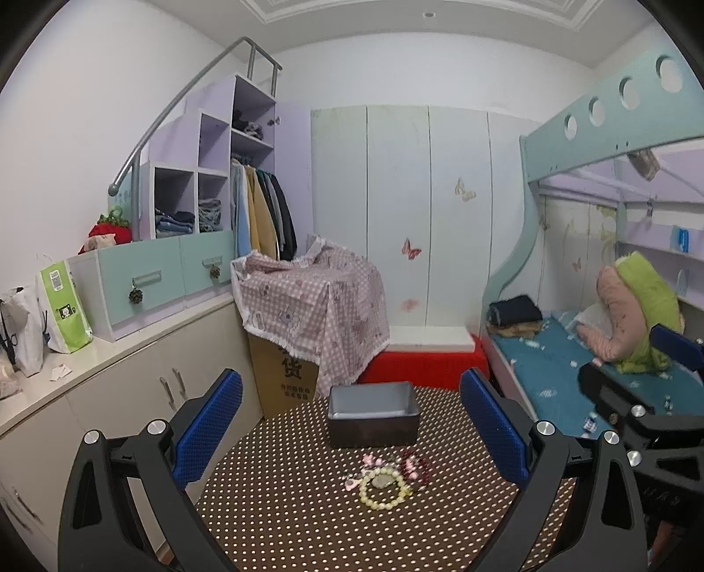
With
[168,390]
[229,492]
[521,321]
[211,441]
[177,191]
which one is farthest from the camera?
[521,321]

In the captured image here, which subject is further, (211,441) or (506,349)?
(506,349)

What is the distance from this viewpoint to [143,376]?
621 mm

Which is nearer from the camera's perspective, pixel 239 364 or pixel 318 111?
pixel 239 364

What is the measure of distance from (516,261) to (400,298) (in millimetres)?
815

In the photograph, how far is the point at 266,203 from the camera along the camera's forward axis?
1364 millimetres

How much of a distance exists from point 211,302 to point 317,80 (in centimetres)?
169.1

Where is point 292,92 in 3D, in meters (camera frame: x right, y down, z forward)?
(-0.447, -1.494, 1.567)

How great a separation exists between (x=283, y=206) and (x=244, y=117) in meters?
0.804

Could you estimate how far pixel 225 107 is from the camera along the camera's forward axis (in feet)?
3.525

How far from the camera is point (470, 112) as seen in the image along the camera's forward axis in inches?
53.79

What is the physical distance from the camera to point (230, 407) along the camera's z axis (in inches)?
3.79

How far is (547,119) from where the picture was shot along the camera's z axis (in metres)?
1.240

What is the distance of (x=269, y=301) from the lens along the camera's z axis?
3.618 ft

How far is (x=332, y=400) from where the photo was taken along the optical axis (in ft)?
1.383

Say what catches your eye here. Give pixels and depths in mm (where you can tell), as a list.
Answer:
- pale bead bracelet (382, 487)
- grey metal box (373, 414): 382 mm
- dark red bracelet (419, 467)
- dotted round table (286, 519): 253 mm

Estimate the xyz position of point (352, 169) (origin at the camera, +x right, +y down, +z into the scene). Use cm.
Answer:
(-0.8, -80.7, 161.9)

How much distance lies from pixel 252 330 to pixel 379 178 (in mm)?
1180
